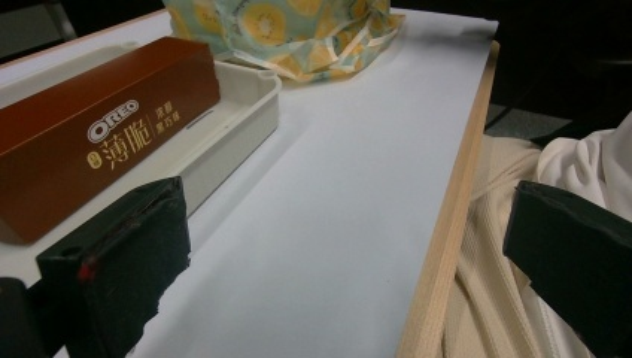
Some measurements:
The camera is separated from the point at column 234, row 223 by 0.206 m.
The 3D distance between the point at column 574, row 267 and the point at column 234, row 223 comes to 0.175 m.
The camera depth at the point at column 215, row 296 is 0.170 m.
Between the point at column 452, row 240 and the point at column 383, row 175, the distance is 0.067 m.
Depth-wise, of the point at column 452, row 240 and the point at column 574, row 267, the nearer is the point at column 574, row 267.
